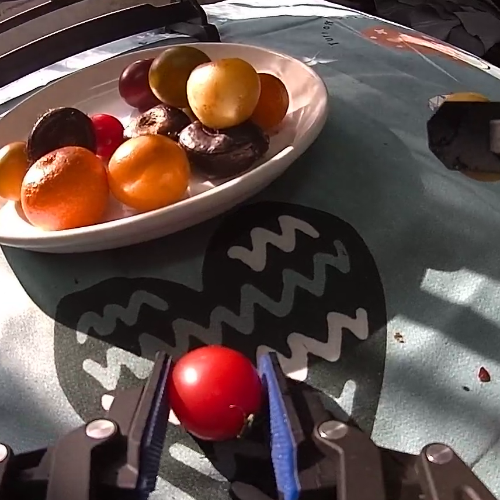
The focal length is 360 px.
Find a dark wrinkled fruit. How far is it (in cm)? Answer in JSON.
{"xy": [61, 128], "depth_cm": 17.4}
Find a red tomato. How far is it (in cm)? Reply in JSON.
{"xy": [213, 384], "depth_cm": 10.3}
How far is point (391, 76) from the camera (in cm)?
26.0
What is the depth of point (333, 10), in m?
0.426
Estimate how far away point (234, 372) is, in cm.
10.6
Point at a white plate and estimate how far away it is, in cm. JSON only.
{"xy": [90, 88], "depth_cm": 28.5}
